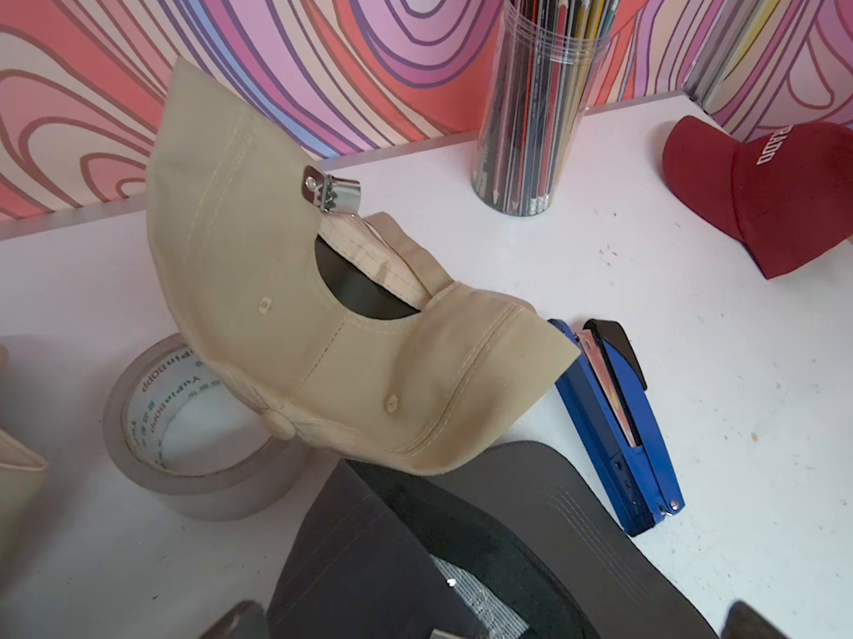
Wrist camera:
Prompt: If a sheet slid horizontally across the camera's lens and covered the blue stapler before the beige cap near 404,392, which side did it come in from, right or left?
Response: right

Prompt: If the silver buckle were nudged slightly to the left from the camera's view, would the silver buckle and the blue stapler end up closer together or further apart?
Response: further apart

